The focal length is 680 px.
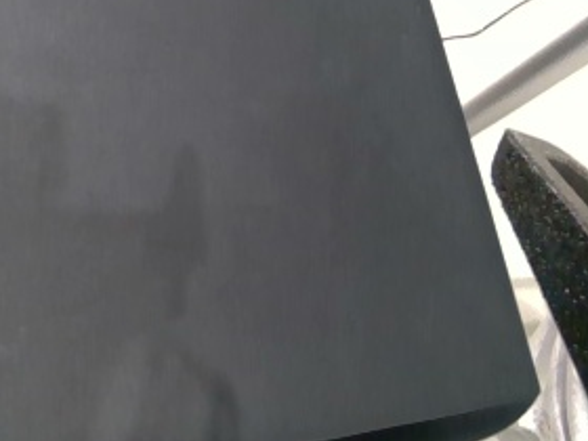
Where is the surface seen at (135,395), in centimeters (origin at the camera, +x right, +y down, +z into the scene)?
(-6.9, 7.6, 29.1)

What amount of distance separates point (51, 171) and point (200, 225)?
2.97 inches

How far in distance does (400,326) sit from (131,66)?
0.187m

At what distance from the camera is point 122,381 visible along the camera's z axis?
0.291 m

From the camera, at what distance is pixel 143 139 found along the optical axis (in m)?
0.328

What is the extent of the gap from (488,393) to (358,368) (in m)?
0.070

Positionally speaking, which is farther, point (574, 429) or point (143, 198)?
point (574, 429)

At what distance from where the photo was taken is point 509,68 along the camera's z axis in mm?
970

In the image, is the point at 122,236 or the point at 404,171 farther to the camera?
the point at 404,171

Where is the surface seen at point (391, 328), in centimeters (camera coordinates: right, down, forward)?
(4.6, 5.3, 35.2)

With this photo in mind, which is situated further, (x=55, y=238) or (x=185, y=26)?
(x=185, y=26)

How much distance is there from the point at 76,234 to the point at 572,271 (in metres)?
0.236

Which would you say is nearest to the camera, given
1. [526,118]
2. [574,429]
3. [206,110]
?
[206,110]

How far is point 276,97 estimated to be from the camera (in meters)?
0.365

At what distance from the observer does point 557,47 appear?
0.842 meters

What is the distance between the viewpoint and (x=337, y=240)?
354 mm

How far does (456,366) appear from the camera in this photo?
1.181 ft

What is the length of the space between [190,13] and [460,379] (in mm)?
232

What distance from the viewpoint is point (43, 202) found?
0.978 ft

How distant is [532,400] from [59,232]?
0.814ft

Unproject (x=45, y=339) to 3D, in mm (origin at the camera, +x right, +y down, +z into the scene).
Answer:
(-107, 51, 282)

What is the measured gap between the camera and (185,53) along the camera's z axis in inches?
13.82

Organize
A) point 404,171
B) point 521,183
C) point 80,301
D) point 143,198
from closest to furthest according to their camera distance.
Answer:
point 521,183 → point 80,301 → point 143,198 → point 404,171
